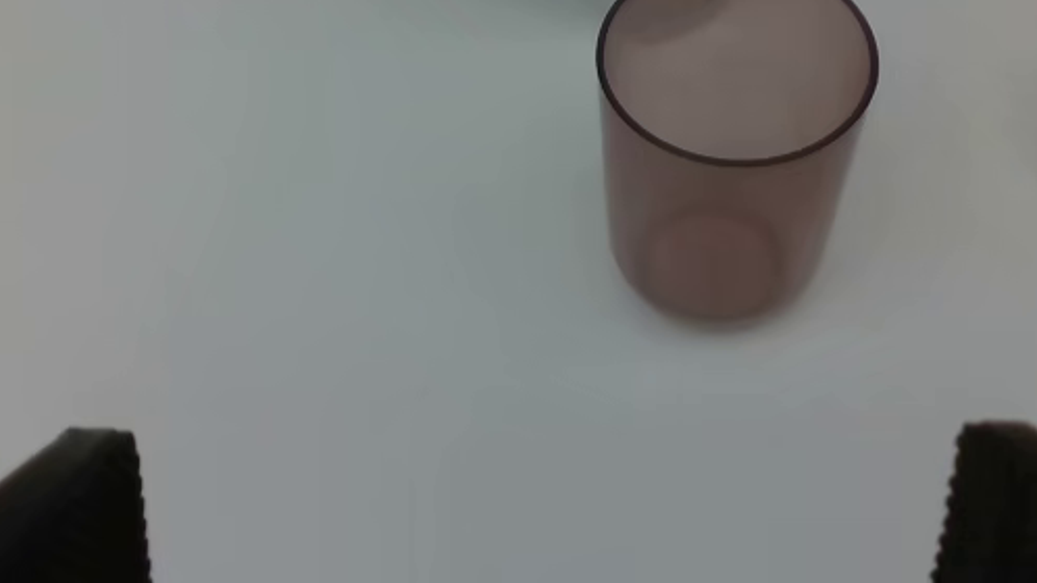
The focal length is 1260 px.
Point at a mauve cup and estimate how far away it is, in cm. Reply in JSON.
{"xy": [736, 57], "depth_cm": 36.1}
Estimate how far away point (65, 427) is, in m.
0.38
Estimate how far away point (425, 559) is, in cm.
35.2
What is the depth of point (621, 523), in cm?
35.5
